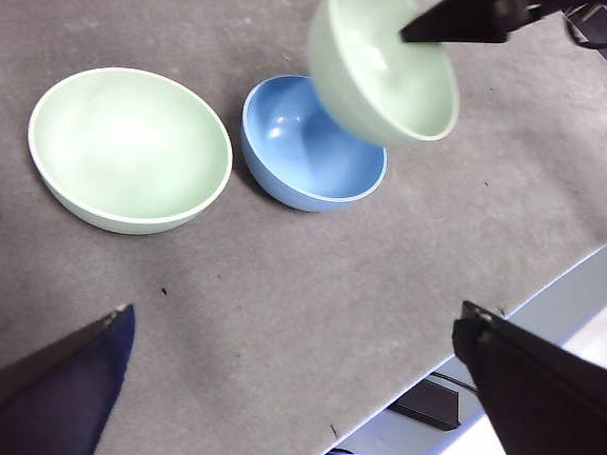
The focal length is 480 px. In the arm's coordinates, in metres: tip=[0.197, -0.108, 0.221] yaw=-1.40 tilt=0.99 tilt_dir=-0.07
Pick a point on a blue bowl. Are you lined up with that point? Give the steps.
Blue bowl: pixel (307, 147)
Spot straight below the gripper: (179, 446)
Error right in the image ≈ 0.086 m
Error up in the image ≈ 0.271 m
Image right, in the arm's axes = (cos(yaw), sin(yaw)) = (cos(-1.40), sin(-1.40)) = (0.170, -0.985)
Image up, in the arm's axes = (-sin(yaw), cos(yaw)) = (0.985, 0.170)
Move = error right · image right + error up · image up = 0.086 · (0.170, -0.985) + 0.271 · (0.985, 0.170) = (0.282, -0.039) m
Goal = tip + move = (0.197, -0.108) + (0.282, -0.039) = (0.479, -0.147) m
Distance to move = √(0.282² + (-0.039)²) = 0.285 m
Lined up (within 0.02 m)? 0.285 ≥ 0.02, so no
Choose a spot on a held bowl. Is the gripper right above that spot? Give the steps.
Held bowl: pixel (379, 60)
Spot straight below the gripper: (179, 446)
Error right in the image ≈ 0.121 m
Error up in the image ≈ 0.306 m
Image right, in the arm's axes = (cos(yaw), sin(yaw)) = (cos(-1.40), sin(-1.40)) = (0.170, -0.985)
Image up, in the arm's axes = (-sin(yaw), cos(yaw)) = (0.985, 0.170)
Move = error right · image right + error up · image up = 0.121 · (0.170, -0.985) + 0.306 · (0.985, 0.170) = (0.322, -0.067) m
Goal = tip + move = (0.197, -0.108) + (0.322, -0.067) = (0.519, -0.175) m
Distance to move = √(0.322² + (-0.067)²) = 0.329 m
Lined up (within 0.02 m)? 0.329 ≥ 0.02, so no
